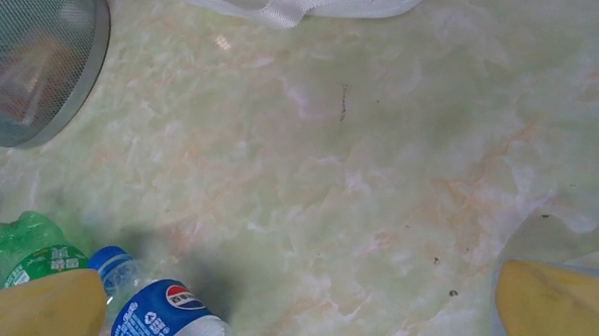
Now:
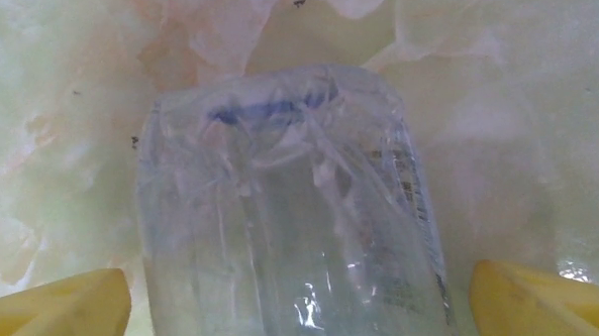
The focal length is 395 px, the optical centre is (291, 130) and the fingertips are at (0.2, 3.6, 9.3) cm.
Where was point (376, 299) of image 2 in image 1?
out of view
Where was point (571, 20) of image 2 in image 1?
out of view
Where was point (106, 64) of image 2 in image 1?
[428, 217]
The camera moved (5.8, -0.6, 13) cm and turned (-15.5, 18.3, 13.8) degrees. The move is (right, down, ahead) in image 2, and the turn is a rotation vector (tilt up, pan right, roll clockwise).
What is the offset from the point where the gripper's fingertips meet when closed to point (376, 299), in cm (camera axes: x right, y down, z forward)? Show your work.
In image 1: out of view, so can't triangulate
Depth by eye ≈ 8.0 cm
Right of the camera = (x - centre x) × depth / focal length = (376 - 291) × 8.0 / 395 = 1.7 cm
Down from the camera = (y - centre y) × depth / focal length = (299 - 130) × 8.0 / 395 = 3.4 cm
Offset = (right, down, depth) - fingertips = (1.7, 3.4, 8.0) - (0.2, 3.6, 9.3) = (1.5, -0.2, -1.3) cm
Between the fingers? yes
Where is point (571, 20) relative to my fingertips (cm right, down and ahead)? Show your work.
In image 1: out of view, so can't triangulate
Depth by eye ≈ 8.9 cm
Right of the camera = (x - centre x) × depth / focal length = (571 - 291) × 8.9 / 395 = 6.3 cm
Down from the camera = (y - centre y) × depth / focal length = (20 - 130) × 8.9 / 395 = -2.5 cm
Offset = (right, down, depth) - fingertips = (6.3, -2.5, 8.9) - (0.2, 3.6, 9.3) = (6.1, -6.1, -0.4) cm
Between the fingers? no
